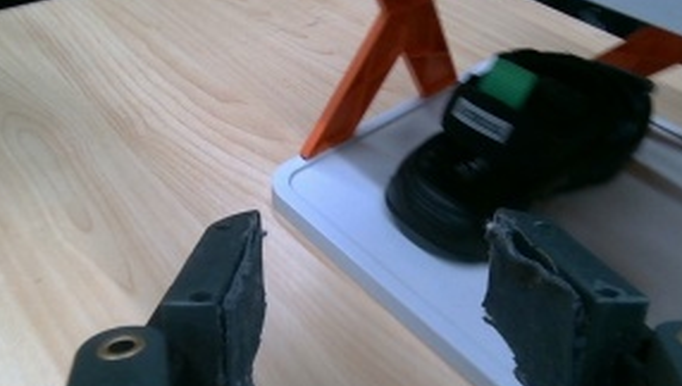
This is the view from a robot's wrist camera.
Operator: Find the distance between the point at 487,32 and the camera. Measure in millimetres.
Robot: 472 millimetres
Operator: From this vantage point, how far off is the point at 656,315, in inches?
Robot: 9.7 inches
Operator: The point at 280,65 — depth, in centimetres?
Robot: 40.0 centimetres
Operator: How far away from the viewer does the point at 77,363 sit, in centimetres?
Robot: 6.1 centimetres
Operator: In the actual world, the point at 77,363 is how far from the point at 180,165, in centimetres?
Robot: 25.8 centimetres
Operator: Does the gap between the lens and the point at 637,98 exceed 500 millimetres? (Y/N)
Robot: N
